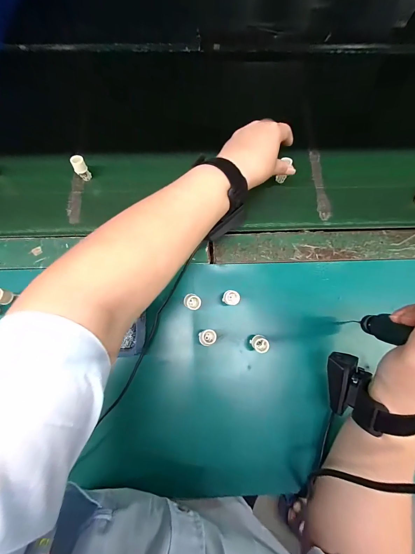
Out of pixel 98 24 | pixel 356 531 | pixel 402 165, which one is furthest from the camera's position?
pixel 98 24

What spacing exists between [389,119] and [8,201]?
2.560 ft

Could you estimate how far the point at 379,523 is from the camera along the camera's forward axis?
270 mm

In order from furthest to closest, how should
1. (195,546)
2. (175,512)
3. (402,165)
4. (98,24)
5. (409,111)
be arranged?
(98,24) → (409,111) → (402,165) → (175,512) → (195,546)

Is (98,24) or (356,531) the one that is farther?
(98,24)

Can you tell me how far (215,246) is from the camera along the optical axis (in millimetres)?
399

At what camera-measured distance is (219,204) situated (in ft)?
0.914

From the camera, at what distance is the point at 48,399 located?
0.148 metres

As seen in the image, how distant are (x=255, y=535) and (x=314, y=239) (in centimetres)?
38.2

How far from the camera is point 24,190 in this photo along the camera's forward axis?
480 millimetres

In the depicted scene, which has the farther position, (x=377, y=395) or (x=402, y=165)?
(x=402, y=165)

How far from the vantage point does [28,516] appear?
0.428ft

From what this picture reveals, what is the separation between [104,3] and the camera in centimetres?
61.4

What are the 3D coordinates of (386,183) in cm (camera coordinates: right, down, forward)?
(33.1, -17.3, 47.2)

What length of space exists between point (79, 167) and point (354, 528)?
589mm

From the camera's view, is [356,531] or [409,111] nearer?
[356,531]

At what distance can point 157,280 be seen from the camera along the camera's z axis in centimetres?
23.6

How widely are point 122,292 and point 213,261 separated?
20.9cm

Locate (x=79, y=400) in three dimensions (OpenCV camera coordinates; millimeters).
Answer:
(-83, 80, 165)

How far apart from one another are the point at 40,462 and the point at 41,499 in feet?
0.067

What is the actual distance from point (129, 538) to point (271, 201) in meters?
0.471

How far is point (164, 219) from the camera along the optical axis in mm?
228

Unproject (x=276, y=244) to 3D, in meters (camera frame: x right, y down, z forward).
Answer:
(0.109, -0.051, 0.402)
